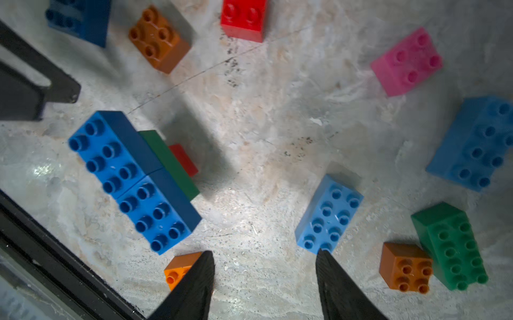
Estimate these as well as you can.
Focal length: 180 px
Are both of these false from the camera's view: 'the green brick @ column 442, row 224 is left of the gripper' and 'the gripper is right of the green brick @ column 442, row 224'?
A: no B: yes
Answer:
B
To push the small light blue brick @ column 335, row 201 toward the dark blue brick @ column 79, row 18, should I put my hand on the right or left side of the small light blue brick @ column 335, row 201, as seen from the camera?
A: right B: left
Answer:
A
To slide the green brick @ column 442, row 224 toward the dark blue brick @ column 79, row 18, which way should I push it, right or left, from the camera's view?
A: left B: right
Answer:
A
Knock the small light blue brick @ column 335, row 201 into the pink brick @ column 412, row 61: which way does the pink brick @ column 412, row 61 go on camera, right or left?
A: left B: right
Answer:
B
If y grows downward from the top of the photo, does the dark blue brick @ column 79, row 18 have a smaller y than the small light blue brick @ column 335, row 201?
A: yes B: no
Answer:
A
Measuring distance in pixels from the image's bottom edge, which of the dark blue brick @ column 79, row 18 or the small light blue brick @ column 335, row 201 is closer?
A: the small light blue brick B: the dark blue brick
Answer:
A
